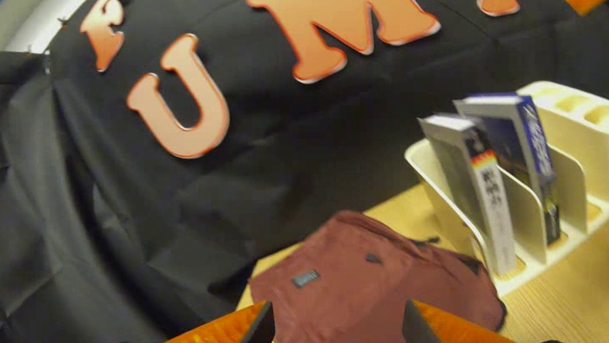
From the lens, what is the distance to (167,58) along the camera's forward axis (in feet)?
1.896

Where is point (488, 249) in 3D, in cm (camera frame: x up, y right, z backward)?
(-12.2, 25.4, -29.4)

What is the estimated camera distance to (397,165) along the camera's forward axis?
65.5 centimetres

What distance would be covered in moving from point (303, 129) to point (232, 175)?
9.09 inches

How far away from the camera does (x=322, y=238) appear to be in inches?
20.63

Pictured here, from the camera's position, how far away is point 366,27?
0.496m

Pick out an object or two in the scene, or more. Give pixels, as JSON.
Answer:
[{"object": "bookshelf", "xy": [594, 154]}]

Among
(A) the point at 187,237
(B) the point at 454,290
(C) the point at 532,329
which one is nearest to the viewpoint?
(C) the point at 532,329

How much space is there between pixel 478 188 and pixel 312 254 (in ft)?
1.120

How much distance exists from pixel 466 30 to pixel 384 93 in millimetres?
291

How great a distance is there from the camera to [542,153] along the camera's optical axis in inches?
9.07

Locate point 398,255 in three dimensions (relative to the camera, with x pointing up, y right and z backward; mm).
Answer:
(-151, 147, -386)

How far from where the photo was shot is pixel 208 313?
66.6cm

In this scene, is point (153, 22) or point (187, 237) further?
point (187, 237)

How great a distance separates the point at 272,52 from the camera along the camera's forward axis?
539 millimetres

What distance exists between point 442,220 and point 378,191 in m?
0.280

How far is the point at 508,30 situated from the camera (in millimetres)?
466

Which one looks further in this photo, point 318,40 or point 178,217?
point 178,217
